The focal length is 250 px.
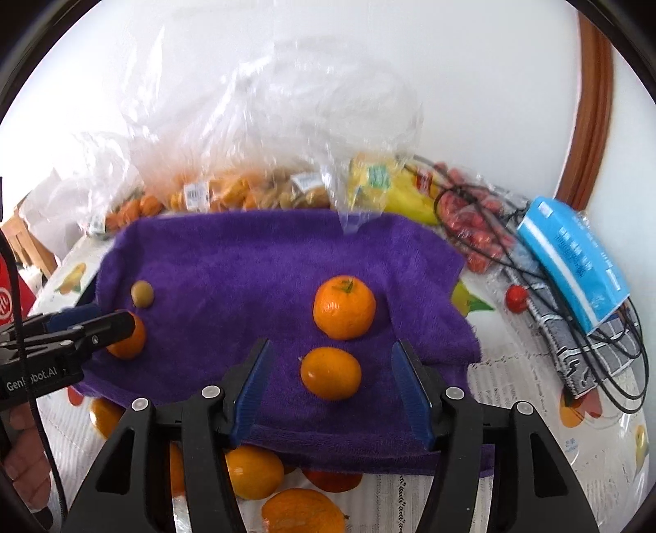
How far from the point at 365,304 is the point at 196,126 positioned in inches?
9.92

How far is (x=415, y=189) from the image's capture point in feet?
0.953

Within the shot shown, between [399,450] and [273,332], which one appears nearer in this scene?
[399,450]

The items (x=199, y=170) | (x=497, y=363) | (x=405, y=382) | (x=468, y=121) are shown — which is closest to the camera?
(x=405, y=382)

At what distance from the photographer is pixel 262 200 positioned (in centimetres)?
29.5

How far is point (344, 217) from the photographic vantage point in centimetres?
21.7

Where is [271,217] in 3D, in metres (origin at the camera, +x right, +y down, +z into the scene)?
(-0.062, -0.062, 0.247)

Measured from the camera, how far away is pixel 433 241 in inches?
8.83

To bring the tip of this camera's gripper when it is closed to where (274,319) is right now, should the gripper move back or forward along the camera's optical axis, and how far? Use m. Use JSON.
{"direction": "forward", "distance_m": 0.064}

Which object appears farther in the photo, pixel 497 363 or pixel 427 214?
pixel 427 214

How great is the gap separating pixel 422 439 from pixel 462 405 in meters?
0.017

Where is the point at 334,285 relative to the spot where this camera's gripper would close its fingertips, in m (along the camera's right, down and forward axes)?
(0.000, -0.032, 0.041)

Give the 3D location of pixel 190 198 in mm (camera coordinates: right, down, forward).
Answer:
(-200, -113, 304)

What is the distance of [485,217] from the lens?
238 mm

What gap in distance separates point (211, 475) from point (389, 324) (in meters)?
0.164

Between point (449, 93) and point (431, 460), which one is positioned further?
point (449, 93)

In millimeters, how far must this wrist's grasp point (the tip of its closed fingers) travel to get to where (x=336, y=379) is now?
21

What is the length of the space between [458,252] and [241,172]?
0.269m

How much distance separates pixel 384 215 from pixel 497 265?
0.132 metres

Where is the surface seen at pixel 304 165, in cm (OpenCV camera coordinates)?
(-3.4, -13.6, 28.1)

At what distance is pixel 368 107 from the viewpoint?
185 mm

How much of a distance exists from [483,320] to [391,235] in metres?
0.116

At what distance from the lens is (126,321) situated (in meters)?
0.125

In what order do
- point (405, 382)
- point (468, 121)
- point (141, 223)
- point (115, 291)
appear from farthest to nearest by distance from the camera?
1. point (468, 121)
2. point (141, 223)
3. point (115, 291)
4. point (405, 382)

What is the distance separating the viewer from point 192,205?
1.010 feet

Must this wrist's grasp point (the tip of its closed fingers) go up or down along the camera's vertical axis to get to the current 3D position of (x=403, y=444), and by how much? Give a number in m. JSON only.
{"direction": "down", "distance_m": 0.043}

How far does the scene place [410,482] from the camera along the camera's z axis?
0.360 feet
